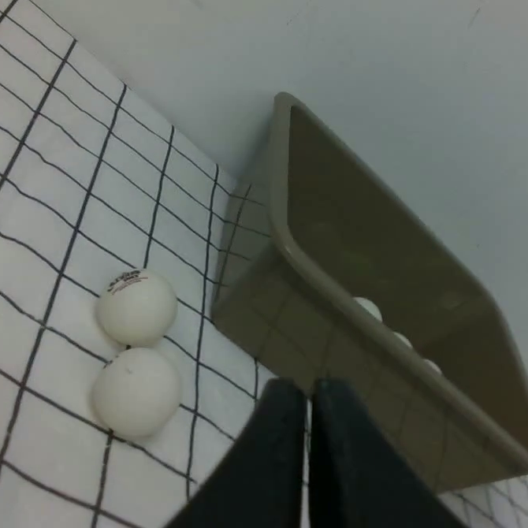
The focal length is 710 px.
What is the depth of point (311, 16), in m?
0.538
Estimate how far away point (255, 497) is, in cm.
7.9
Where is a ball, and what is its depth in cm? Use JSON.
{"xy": [137, 302], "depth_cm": 37.2}
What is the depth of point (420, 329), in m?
0.657
